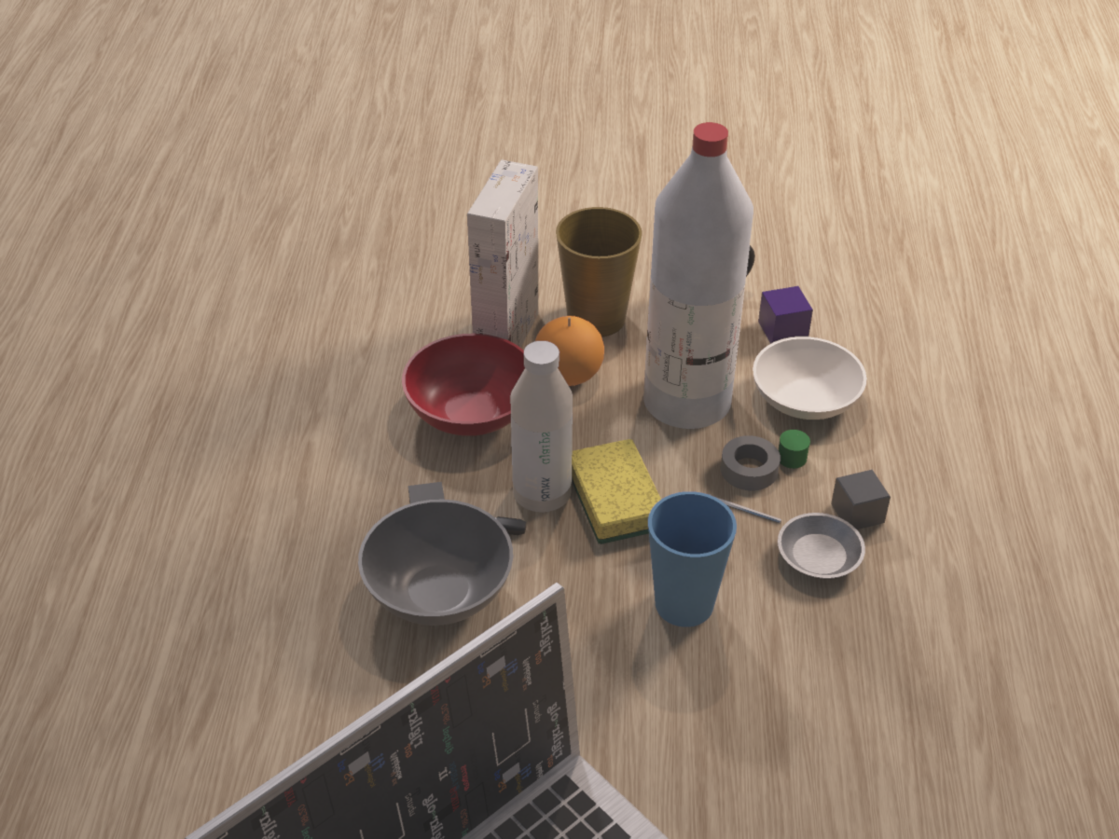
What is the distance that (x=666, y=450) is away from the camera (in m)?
1.42

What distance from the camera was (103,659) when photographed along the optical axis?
1236mm

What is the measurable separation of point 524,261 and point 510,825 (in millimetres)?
588

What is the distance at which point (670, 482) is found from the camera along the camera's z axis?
1389mm

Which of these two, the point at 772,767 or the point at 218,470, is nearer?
the point at 772,767

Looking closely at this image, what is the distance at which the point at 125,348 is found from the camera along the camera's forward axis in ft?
5.00

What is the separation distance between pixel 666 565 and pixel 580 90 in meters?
0.88

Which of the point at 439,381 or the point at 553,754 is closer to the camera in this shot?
the point at 553,754

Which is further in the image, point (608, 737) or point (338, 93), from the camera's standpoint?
point (338, 93)

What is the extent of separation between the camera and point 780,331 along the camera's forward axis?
4.991 ft

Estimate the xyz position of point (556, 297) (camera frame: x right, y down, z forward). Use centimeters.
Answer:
(-0.4, -13.1, 158.9)

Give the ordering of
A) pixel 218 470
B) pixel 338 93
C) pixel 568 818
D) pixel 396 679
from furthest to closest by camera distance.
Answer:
pixel 338 93, pixel 218 470, pixel 396 679, pixel 568 818

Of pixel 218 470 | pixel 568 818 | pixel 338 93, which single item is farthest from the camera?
pixel 338 93

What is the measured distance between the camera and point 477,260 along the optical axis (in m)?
1.42

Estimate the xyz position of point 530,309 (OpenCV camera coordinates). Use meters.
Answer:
(-0.031, -0.115, 1.530)

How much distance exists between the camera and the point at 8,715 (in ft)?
3.92

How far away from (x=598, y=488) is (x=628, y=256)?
25.7 centimetres

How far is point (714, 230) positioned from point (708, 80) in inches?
27.41

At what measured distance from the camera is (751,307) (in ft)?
5.18

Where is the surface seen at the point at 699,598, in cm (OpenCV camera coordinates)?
(11.8, 15.0, 123.2)

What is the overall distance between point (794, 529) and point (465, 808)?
1.383 ft

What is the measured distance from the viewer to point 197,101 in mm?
1874

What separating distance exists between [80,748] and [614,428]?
572 mm
